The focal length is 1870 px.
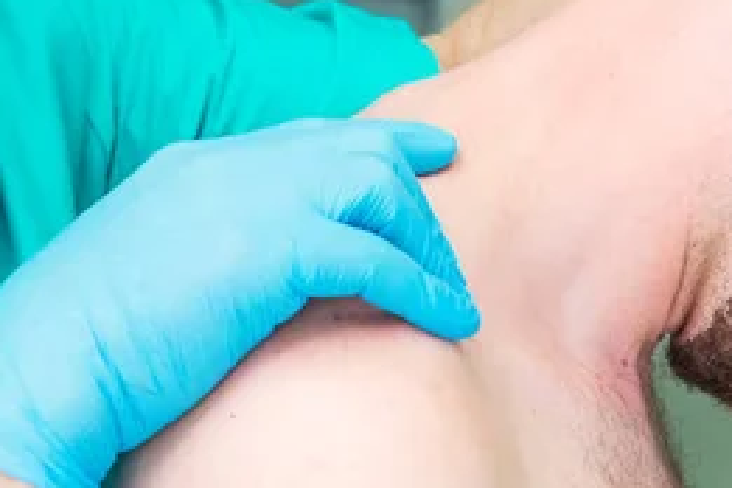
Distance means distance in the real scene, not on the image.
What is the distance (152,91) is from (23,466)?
20.7 inches

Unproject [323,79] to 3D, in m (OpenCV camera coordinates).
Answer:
(-0.03, -0.12, 1.40)

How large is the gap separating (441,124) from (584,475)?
21cm

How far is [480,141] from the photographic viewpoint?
1021mm

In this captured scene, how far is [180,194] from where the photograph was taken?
0.98m

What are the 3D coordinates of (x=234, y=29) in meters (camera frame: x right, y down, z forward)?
(-0.10, -0.16, 1.40)

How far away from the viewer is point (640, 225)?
101 centimetres

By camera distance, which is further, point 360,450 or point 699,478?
point 699,478

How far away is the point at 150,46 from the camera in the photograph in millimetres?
1371

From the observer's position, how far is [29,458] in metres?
0.90

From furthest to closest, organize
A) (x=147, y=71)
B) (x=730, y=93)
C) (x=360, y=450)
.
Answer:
(x=147, y=71) → (x=730, y=93) → (x=360, y=450)

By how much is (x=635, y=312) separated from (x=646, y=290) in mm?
15

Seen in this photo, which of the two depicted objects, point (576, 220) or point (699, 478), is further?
point (699, 478)

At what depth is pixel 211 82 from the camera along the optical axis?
54.6 inches

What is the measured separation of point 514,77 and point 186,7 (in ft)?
1.42

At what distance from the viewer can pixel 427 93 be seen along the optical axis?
1081mm

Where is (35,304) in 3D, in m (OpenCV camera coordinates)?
(-0.17, 0.03, 0.94)

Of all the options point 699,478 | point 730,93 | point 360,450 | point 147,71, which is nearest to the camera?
point 360,450

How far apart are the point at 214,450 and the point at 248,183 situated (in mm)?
181

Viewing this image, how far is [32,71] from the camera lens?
1.28m

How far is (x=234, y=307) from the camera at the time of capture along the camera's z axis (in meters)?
0.89

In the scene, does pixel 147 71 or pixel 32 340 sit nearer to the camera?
pixel 32 340

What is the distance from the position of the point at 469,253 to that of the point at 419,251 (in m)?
0.06
